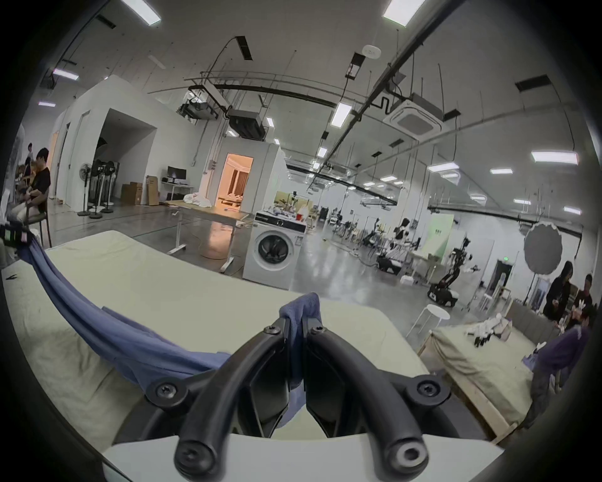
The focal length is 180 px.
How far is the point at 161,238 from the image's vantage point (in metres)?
2.35

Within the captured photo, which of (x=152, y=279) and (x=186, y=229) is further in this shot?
(x=186, y=229)

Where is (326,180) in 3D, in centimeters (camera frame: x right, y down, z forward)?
(115.9, -276.9, 779.6)

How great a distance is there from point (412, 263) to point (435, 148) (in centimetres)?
501.4

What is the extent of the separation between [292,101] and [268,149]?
242.1 centimetres

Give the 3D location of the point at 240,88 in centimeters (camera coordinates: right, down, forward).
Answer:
(-158.2, -401.1, 336.6)

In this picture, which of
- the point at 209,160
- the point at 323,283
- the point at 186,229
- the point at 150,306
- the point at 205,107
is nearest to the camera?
the point at 150,306

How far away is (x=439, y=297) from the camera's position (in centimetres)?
286.0

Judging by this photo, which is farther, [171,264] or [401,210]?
[401,210]

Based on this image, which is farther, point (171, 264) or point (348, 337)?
point (171, 264)

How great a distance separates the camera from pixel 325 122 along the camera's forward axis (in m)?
7.13

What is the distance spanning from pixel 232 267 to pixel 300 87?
6107 mm

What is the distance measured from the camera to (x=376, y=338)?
70.9 cm

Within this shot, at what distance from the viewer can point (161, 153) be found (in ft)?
13.17

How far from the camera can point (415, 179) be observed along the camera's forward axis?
589.5 cm

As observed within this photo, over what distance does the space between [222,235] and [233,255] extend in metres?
1.12

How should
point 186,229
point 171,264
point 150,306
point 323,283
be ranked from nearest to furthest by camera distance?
point 150,306 → point 171,264 → point 323,283 → point 186,229

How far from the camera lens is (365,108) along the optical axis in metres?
3.12

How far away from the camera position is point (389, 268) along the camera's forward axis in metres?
4.44

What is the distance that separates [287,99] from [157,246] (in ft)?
23.60

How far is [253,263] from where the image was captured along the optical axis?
2.03 metres

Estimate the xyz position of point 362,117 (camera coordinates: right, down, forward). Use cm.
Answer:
(244.6, -493.5, 571.9)

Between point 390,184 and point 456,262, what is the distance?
5.68 m
